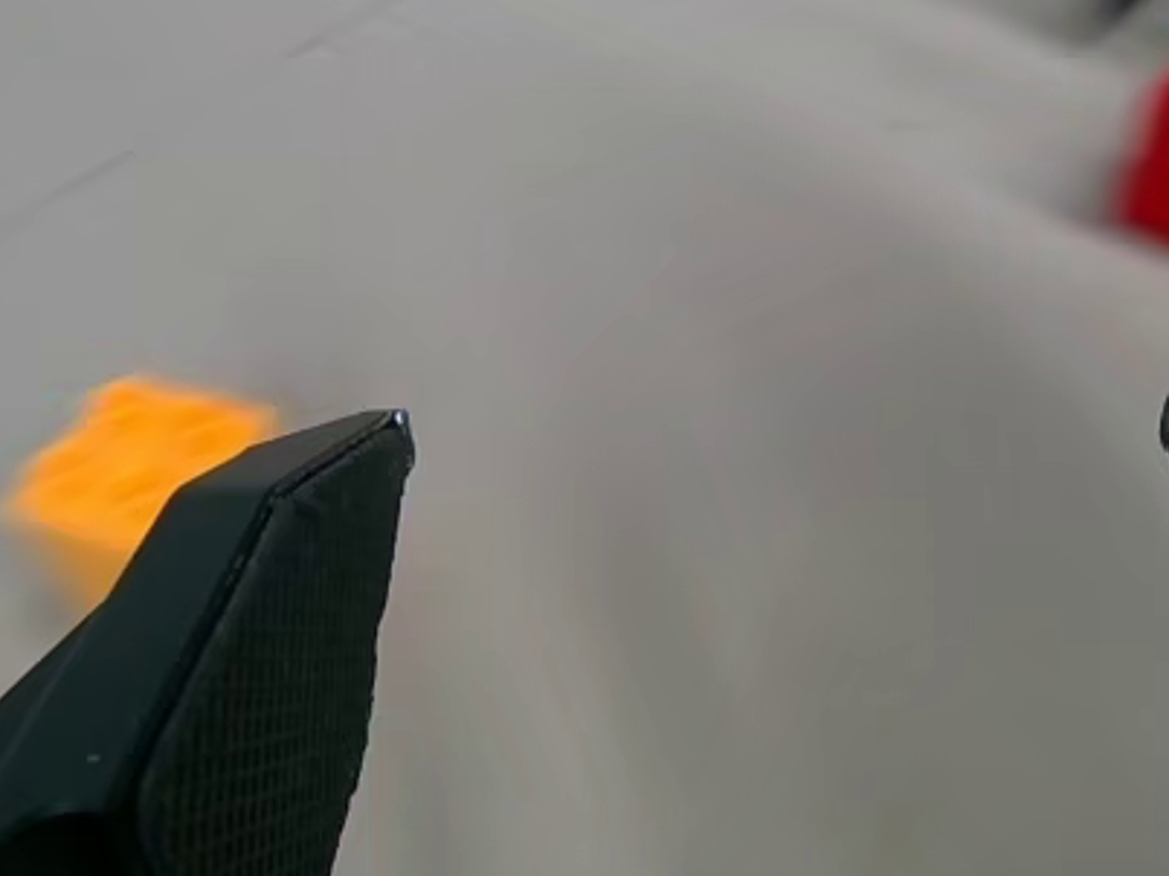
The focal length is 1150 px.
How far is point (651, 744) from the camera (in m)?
0.196
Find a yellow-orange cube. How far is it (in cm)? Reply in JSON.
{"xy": [88, 497], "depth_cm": 18.6}
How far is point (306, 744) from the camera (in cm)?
7.4
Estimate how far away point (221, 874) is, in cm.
6.3
